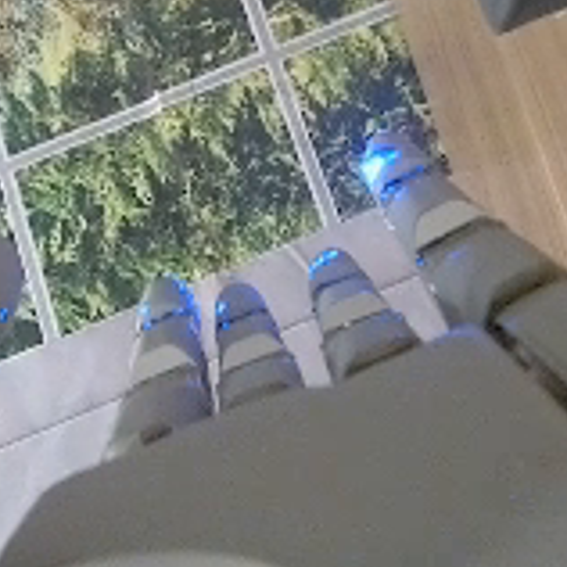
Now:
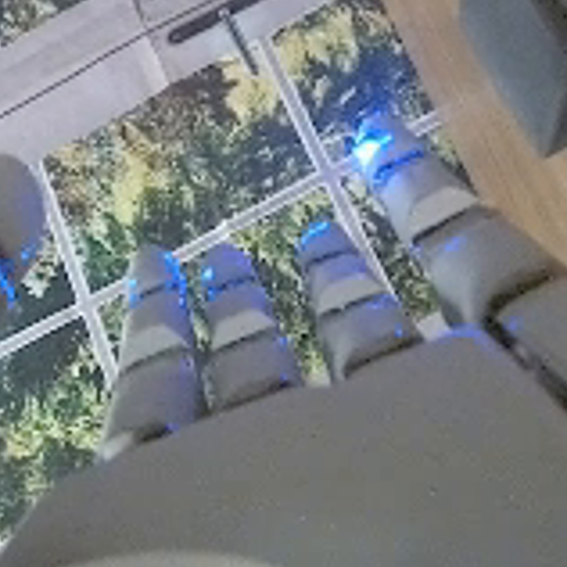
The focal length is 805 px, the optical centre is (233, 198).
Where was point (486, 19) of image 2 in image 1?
out of view
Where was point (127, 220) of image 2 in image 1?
[53, 82]
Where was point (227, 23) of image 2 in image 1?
out of view
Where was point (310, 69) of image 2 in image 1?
out of view
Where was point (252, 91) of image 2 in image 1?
out of view
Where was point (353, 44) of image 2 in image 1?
out of view
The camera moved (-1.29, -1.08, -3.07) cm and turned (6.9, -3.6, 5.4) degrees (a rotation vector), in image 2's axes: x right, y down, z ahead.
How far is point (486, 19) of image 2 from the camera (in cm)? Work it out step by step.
Match in image 1: out of view, so can't triangulate
Depth ≈ 24.6 cm
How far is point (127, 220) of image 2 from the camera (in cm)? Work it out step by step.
Match in image 1: (53, 82)
Lens distortion: small, but non-square pixels can throw off triangulation
Depth ≈ 58.9 cm
